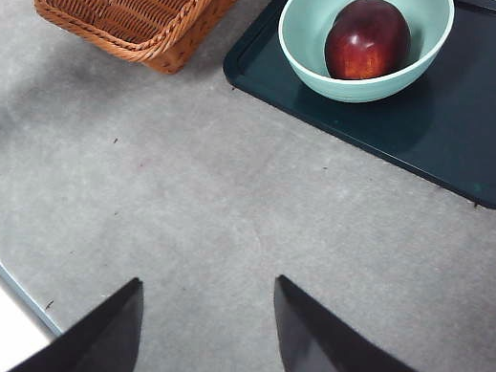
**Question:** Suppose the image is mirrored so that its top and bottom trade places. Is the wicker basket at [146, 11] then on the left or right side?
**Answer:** Left.

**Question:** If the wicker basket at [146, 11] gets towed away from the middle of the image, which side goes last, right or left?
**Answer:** Right.

